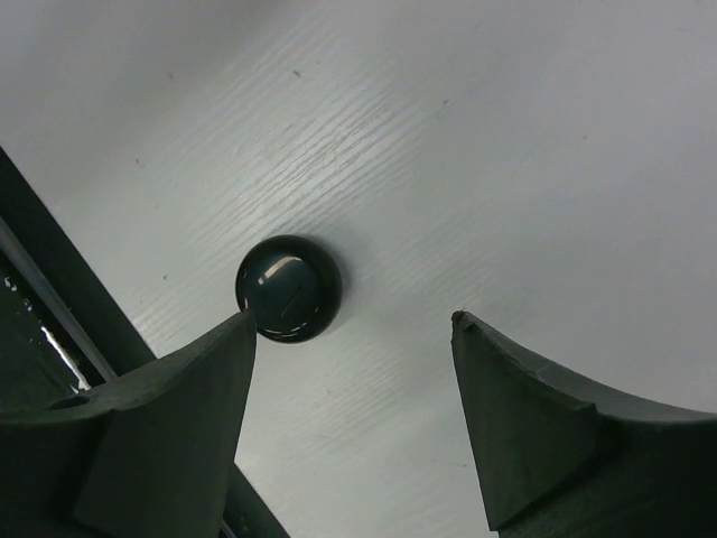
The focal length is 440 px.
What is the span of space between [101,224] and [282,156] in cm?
10.4

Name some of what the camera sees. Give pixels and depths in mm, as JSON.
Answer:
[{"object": "black disc", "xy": [288, 288], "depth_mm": 187}, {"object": "black base plate", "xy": [45, 326], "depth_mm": 236}]

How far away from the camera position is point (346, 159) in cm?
19.4

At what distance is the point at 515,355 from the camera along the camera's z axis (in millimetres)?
102

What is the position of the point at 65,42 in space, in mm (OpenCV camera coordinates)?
(-143, -112, 211)

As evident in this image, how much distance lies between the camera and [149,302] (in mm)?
223

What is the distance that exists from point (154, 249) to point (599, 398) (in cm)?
20.6

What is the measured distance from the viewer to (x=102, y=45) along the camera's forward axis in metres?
0.208

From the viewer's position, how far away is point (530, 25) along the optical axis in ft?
0.566

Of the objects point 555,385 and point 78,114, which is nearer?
point 555,385

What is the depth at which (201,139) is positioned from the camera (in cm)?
20.5

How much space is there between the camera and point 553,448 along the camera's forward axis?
7.3 centimetres

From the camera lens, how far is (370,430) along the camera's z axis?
0.211 meters

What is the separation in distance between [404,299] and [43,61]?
21.4 centimetres

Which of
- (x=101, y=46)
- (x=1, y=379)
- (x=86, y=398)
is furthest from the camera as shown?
(x=1, y=379)

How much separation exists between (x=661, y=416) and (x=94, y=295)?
249mm

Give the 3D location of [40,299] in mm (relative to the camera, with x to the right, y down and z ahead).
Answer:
(-172, 16, 235)

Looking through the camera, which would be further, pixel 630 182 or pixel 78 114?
pixel 78 114
